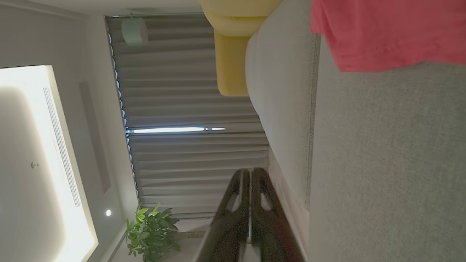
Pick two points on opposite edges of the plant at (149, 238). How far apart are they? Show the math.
True span ≈ 60.6 cm
Opposite edges: (126, 241), (176, 236)
Span in pixels = √((176 − 126)² + (241 − 236)²) = 50 px
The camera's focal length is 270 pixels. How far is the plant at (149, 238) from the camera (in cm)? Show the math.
Depth = focal length × true span ÷ span in pixels = 270 × 60.6 ÷ 50 = 327.2 cm
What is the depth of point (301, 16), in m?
0.56
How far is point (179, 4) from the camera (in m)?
2.69
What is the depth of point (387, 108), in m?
0.19
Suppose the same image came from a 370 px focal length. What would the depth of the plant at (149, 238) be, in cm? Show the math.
Depth = focal length × true span ÷ span in pixels = 370 × 60.6 ÷ 50 = 448.4 cm
